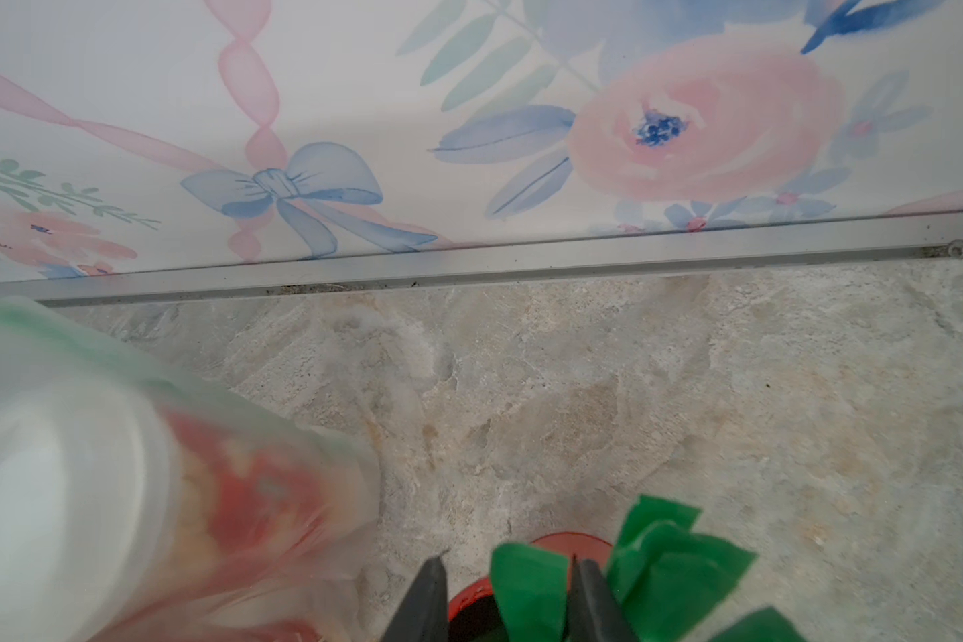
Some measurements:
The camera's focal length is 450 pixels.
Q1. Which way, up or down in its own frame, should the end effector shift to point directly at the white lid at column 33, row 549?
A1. down

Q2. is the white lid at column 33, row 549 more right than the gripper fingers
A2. nope

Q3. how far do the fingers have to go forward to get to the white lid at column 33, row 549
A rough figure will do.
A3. about 3cm

